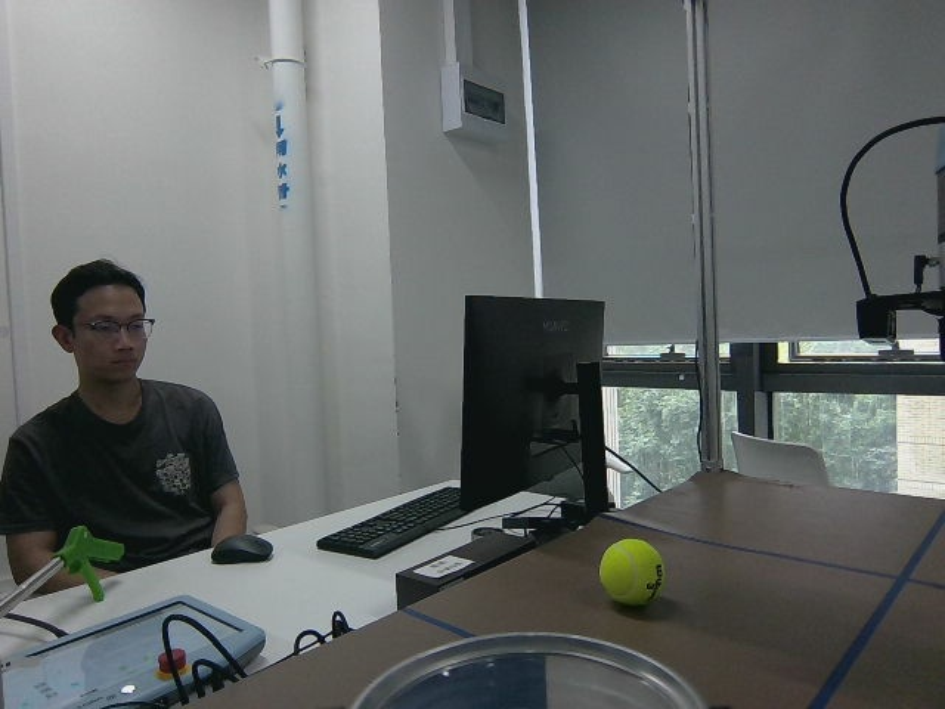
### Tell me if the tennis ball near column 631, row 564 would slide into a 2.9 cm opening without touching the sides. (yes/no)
No.

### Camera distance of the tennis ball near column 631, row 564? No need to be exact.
About 71 cm.

